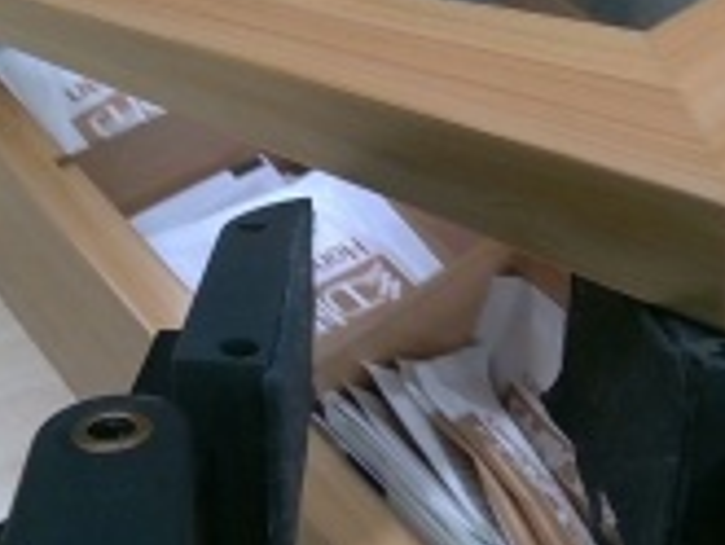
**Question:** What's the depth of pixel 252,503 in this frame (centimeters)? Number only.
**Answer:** 7.8

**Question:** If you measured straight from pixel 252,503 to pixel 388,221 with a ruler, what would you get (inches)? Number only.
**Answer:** 6.3

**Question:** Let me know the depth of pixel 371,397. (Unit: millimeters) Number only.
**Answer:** 187

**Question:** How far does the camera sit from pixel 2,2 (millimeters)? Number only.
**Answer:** 170

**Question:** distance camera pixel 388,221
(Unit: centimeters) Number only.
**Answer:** 23.5

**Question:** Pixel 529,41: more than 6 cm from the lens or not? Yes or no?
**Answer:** Yes.

